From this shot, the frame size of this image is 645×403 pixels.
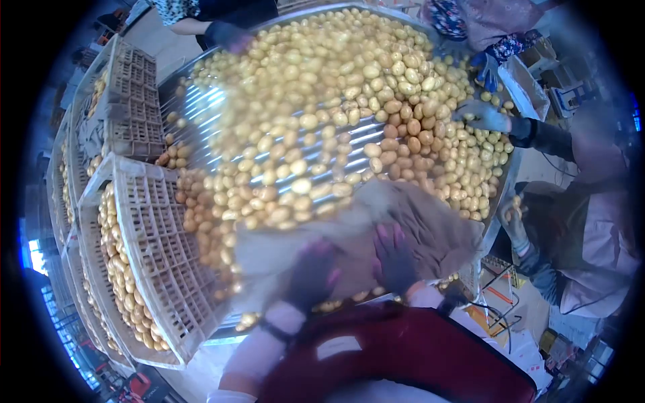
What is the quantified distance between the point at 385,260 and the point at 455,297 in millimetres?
197

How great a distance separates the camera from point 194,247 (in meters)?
0.507

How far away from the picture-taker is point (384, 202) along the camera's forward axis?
1.589 ft

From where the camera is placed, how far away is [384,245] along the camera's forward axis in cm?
48.1

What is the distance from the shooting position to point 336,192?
1.654 ft

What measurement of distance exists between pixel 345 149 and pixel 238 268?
41.3 cm

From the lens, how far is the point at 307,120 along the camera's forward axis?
49.4cm

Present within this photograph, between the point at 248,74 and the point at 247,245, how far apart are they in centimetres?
47.8

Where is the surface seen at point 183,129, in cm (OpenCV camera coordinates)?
(-49.3, -25.2, 51.0)

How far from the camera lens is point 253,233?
484 mm

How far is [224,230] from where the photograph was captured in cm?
49.8

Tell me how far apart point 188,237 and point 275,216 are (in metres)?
0.319

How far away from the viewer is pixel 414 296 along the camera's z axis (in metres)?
0.407

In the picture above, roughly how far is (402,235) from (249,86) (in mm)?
562

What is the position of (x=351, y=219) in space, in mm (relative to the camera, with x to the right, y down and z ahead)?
(41, 30, 482)

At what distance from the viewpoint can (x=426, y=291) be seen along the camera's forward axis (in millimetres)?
409

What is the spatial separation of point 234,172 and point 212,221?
150 millimetres

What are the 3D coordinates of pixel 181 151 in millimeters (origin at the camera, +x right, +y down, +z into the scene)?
(-483, -174, 505)
